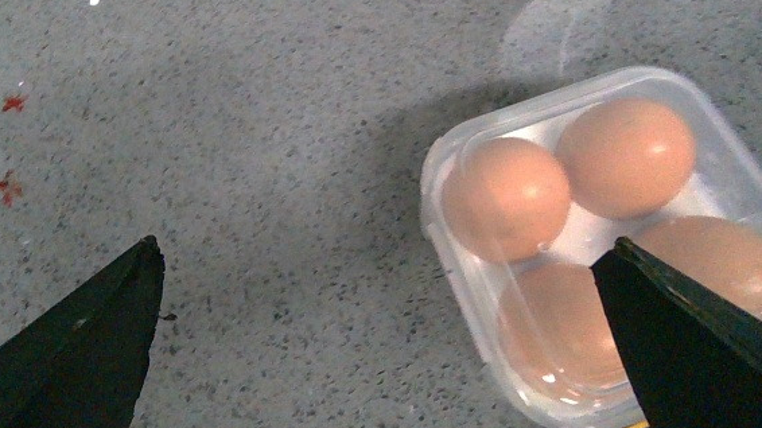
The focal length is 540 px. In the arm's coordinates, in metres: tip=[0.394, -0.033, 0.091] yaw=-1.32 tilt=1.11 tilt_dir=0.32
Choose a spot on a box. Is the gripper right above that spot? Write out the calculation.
Box: at (458, 256)
Going straight down, the gripper lands at: (390, 372)
Error right in the picture ≈ 0.025 m
Error up in the picture ≈ 0.031 m
Picture right, in the arm's axes = (cos(yaw), sin(yaw)) = (cos(-1.32), sin(-1.32)) = (0.248, -0.969)
Picture up, in the arm's axes = (-sin(yaw), cos(yaw)) = (0.969, 0.248)
Move = error right × picture right + error up × picture up = 0.025 × (0.248, -0.969) + 0.031 × (0.969, 0.248) = (0.036, -0.017) m
Target = tip + move = (0.394, -0.033) + (0.036, -0.017) = (0.430, -0.050) m
Distance to move = √(0.036² + (-0.017)²) = 0.040 m
Lined up (within 0.02 m)? 0.040 ≥ 0.02, so no
